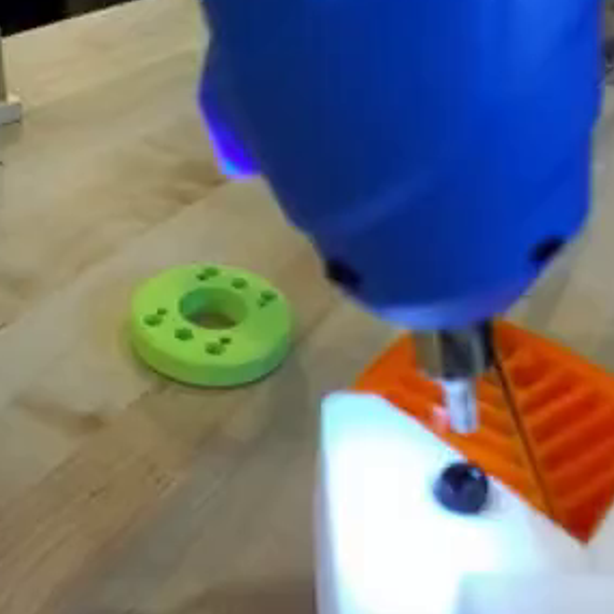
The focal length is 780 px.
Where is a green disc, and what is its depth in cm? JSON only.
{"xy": [212, 311], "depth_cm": 44.9}
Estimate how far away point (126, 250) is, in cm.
49.4
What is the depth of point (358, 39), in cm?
7.5
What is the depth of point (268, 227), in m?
0.542
